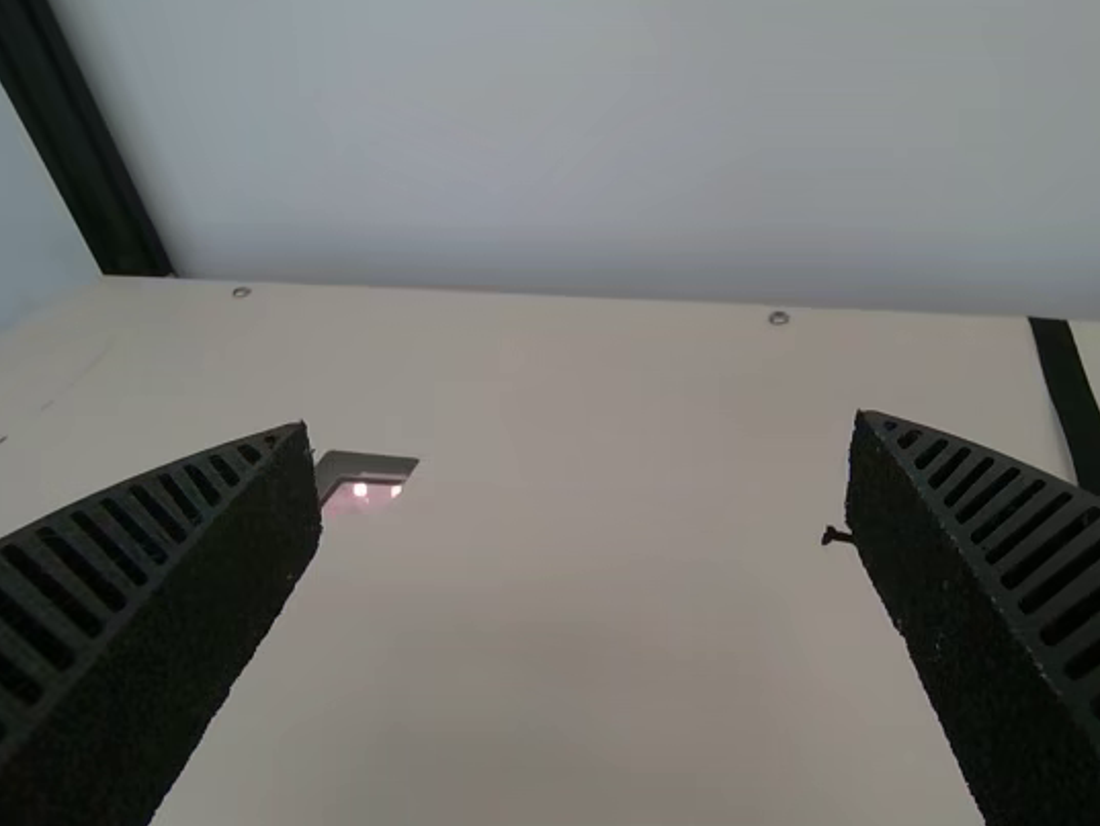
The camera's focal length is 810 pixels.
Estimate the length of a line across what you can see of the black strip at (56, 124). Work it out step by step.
Real span ≈ 5.8 cm
Edge pixels: (31, 137), (95, 105)
Span in the image = √((95 - 31)² + (137 - 105)²) = 72 px
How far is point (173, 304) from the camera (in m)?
0.640
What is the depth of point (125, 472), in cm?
47.4
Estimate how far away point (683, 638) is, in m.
0.354
